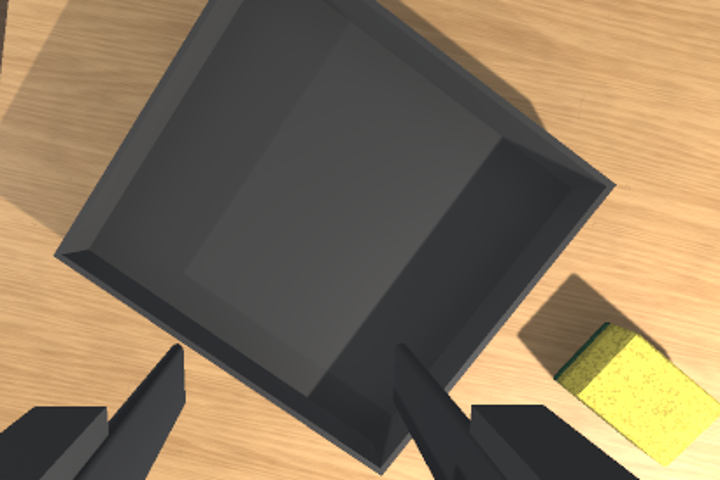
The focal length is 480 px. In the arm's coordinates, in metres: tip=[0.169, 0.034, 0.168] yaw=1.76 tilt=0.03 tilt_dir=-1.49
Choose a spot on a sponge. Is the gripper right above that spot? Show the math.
Sponge: pixel (638, 393)
Going straight down, the gripper lands at: (298, 273)
Gap right in the image: about 0.273 m
Gap up in the image: about -0.092 m
Image right, in the arm's axes = (cos(yaw), sin(yaw)) = (cos(1.76), sin(1.76)) = (-0.188, 0.982)
Image up, in the arm's axes = (-sin(yaw), cos(yaw)) = (-0.982, -0.188)
Move = gap right * image right + gap up * image up = 0.273 * (-0.188, 0.982) + (-0.092) * (-0.982, -0.188) = (0.039, 0.285) m
Target = tip + move = (0.169, 0.034) + (0.039, 0.285) = (0.208, 0.319) m
Length of the move = sqrt(0.039^2 + 0.285^2) = 0.288 m
Lined up (within 0.02 m)? 0.288 >= 0.02, so no
